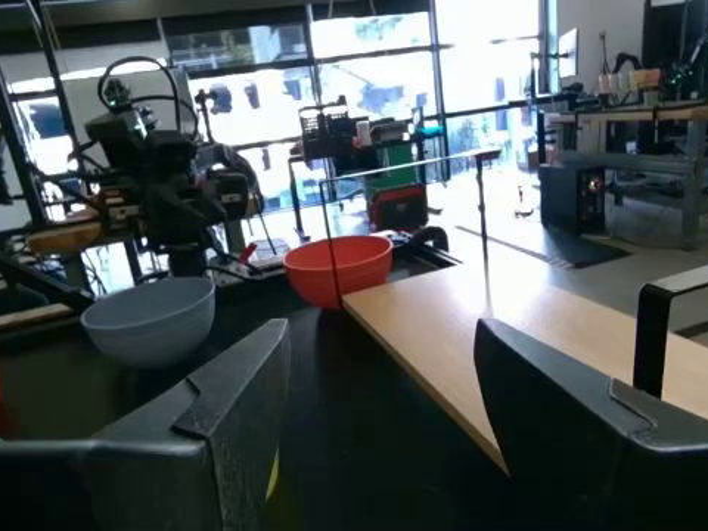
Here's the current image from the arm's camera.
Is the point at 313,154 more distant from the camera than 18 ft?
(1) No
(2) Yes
1
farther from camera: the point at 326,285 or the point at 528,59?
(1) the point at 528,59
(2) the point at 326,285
1
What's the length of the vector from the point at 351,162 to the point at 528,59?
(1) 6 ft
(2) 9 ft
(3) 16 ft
1
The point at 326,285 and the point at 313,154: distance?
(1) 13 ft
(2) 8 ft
2
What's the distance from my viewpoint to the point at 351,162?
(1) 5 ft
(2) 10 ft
2
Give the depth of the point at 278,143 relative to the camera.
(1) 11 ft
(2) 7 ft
1
